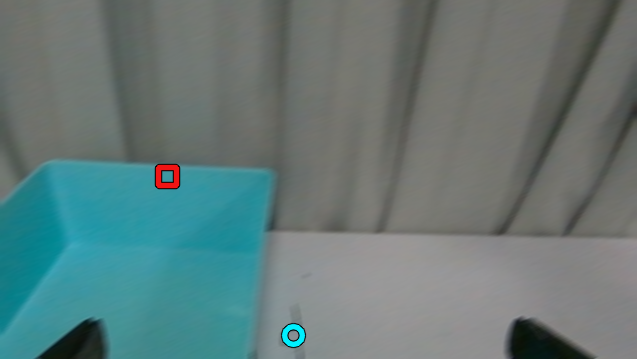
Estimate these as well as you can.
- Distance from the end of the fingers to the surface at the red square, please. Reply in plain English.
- It measures 17 inches.
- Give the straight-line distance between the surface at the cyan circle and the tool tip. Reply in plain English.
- I'd put it at 14 inches.
